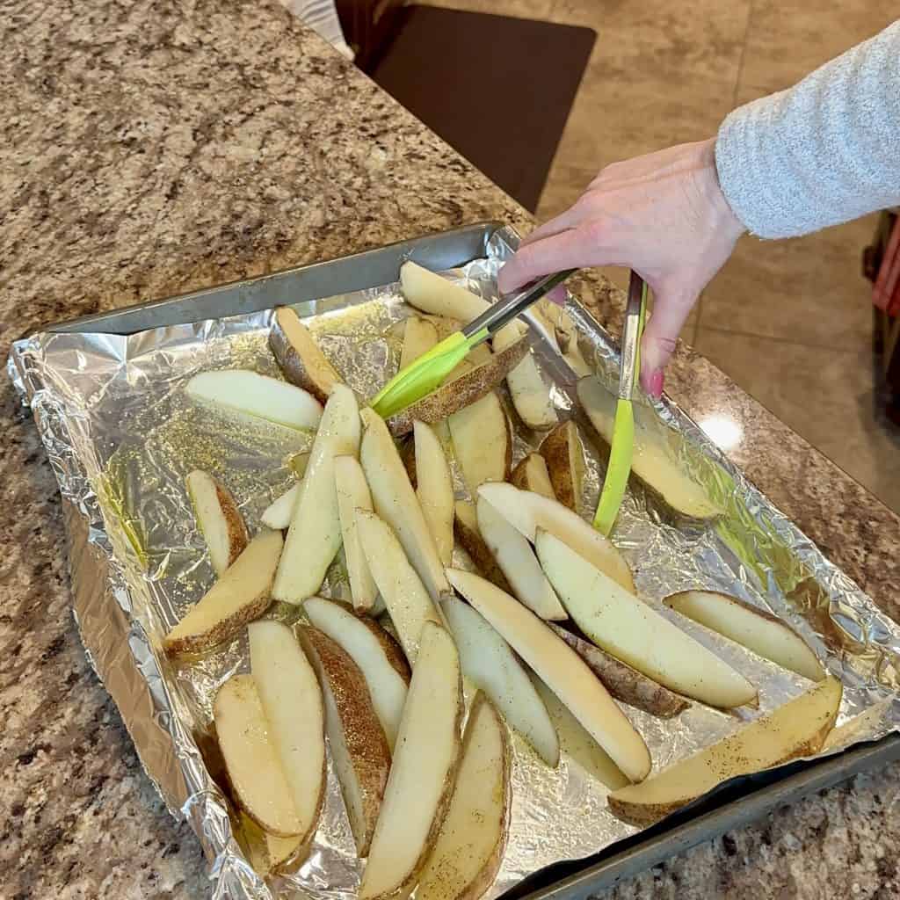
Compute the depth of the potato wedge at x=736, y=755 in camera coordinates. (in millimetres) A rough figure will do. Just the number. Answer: 592
